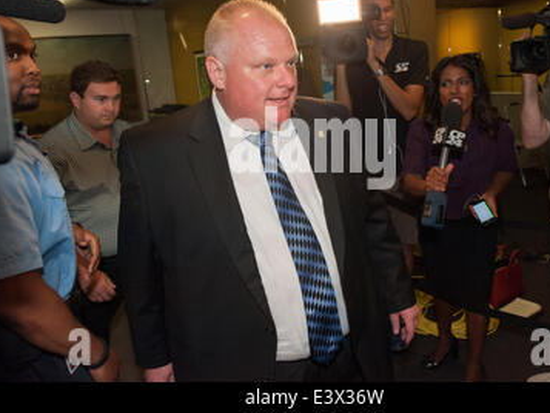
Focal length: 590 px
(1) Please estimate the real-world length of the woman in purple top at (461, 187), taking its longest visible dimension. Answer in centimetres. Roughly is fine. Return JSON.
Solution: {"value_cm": 135}
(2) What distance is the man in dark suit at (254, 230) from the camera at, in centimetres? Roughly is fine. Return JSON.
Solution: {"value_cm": 173}
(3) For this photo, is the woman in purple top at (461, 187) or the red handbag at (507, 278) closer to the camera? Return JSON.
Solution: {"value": "woman in purple top"}
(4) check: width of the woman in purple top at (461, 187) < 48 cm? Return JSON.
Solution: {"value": true}
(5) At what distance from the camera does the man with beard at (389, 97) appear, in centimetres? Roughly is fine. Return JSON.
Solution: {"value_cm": 263}
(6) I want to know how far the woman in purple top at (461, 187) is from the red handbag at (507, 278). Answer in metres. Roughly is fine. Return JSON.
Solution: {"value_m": 0.73}
